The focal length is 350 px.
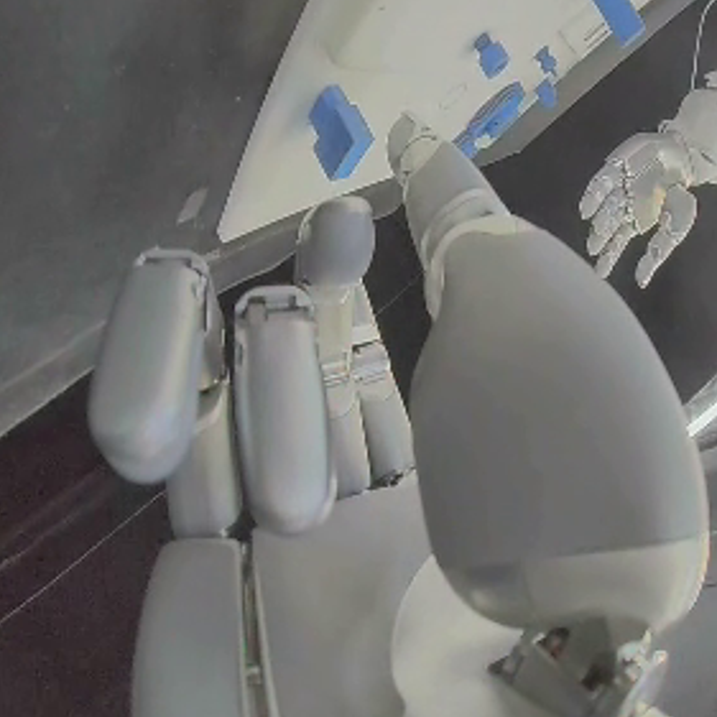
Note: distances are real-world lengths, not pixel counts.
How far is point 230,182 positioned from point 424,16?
100 mm

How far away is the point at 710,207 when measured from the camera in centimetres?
70.5

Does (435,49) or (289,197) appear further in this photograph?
(289,197)

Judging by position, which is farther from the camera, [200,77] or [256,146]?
[256,146]

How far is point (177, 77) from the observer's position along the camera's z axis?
7.7 cm

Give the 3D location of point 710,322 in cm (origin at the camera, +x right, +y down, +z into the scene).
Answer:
(129.0, -4.1, 83.6)

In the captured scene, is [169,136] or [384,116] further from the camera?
[384,116]

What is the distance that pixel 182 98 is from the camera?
0.279 feet

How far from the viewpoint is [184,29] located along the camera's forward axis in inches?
2.56

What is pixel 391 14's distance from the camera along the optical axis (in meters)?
0.080

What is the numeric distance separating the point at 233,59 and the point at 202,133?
0.092 ft

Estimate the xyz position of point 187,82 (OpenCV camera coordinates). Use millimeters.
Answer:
(-53, -60, 81)

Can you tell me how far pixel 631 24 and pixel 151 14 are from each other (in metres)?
0.188

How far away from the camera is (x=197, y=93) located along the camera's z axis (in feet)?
0.286

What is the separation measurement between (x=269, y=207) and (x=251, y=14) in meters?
0.116

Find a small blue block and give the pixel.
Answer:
[340, 131]

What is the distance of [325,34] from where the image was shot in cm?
8.5

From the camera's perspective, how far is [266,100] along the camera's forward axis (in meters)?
0.108
